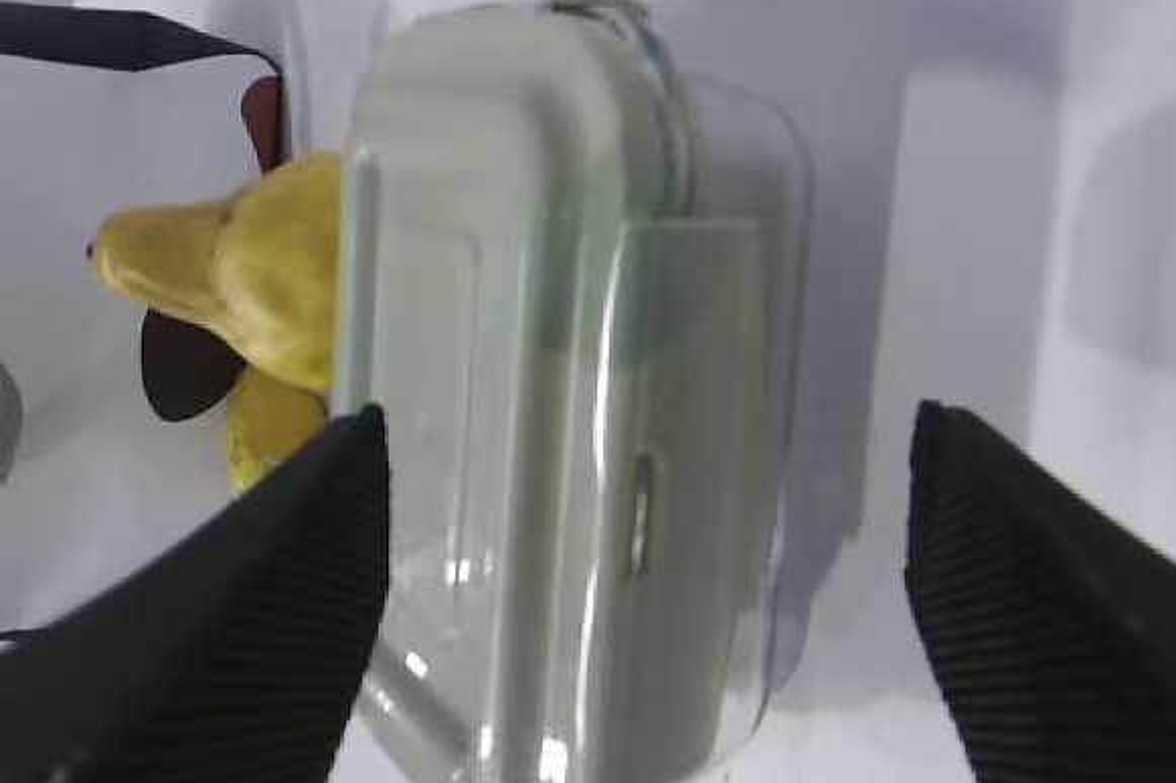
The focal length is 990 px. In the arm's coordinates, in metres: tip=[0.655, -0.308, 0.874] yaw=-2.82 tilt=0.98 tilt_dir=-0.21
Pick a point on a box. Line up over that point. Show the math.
Box: at (549, 401)
Going straight down, the gripper lands at: (948, 419)
Error right in the image ≈ -0.028 m
Error up in the image ≈ 0.005 m
Image right, in the arm's axes = (cos(yaw), sin(yaw)) = (cos(-2.82), sin(-2.82)) = (-0.949, -0.316)
Image up, in the arm's axes = (-sin(yaw), cos(yaw)) = (0.316, -0.949)
Move = error right × image right + error up × image up = -0.028 × (-0.949, -0.316) + 0.005 × (0.316, -0.949) = (0.028, 0.004) m
Target = tip + move = (0.655, -0.308) + (0.028, 0.004) = (0.683, -0.304) m
Length of the move = √(0.028² + 0.004²) = 0.028 m
Lined up before the move (within 0.02 m)? 0.028 ≥ 0.02, so no
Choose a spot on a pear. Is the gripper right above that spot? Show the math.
Pear: at (254, 290)
Going straight down, the gripper lands at: (948, 419)
Error right in the image ≈ -0.174 m
Error up in the image ≈ 0.020 m
Image right, in the arm's axes = (cos(yaw), sin(yaw)) = (cos(-2.82), sin(-2.82)) = (-0.949, -0.316)
Image up, in the arm's axes = (-sin(yaw), cos(yaw)) = (0.316, -0.949)
Move = error right × image right + error up × image up = -0.174 × (-0.949, -0.316) + 0.020 × (0.316, -0.949) = (0.171, 0.036) m
Target = tip + move = (0.655, -0.308) + (0.171, 0.036) = (0.826, -0.272) m
Length of the move = √(0.171² + 0.036²) = 0.175 m
Lined up (within 0.02 m)? 0.175 ≥ 0.02, so no
